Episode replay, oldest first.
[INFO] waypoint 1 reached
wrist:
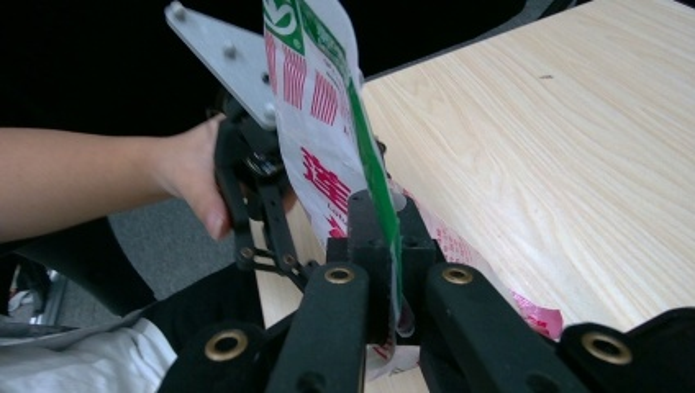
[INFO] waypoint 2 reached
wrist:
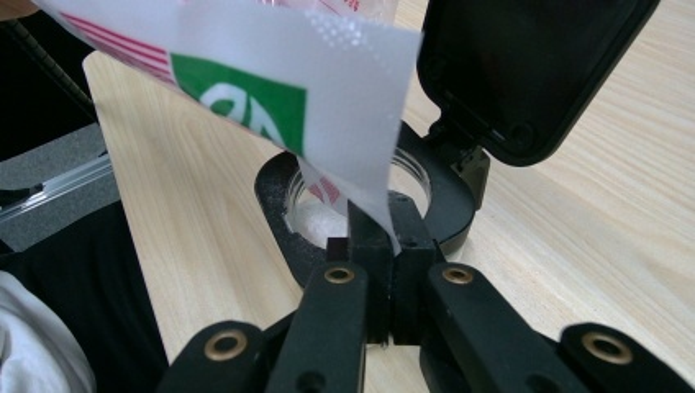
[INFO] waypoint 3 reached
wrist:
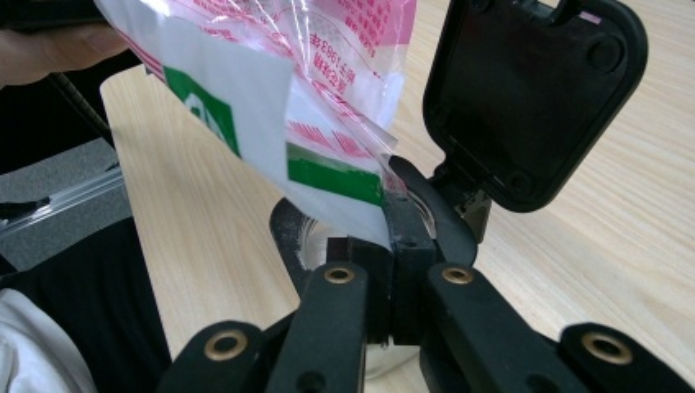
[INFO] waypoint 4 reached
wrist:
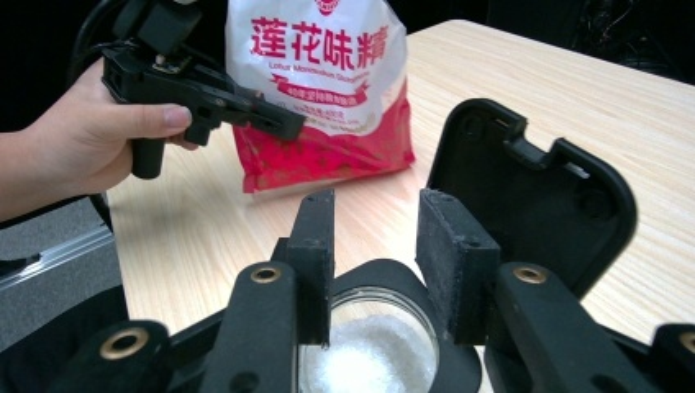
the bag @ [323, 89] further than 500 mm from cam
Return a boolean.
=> false
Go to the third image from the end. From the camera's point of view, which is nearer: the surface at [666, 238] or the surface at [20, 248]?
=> the surface at [666, 238]
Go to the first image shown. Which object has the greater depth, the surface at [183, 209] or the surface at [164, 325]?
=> the surface at [183, 209]
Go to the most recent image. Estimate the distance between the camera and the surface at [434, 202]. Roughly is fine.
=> 94 mm
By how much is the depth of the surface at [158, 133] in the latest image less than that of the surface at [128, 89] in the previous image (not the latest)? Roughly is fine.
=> 169 mm
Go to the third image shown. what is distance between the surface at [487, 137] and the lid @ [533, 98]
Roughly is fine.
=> 25 mm
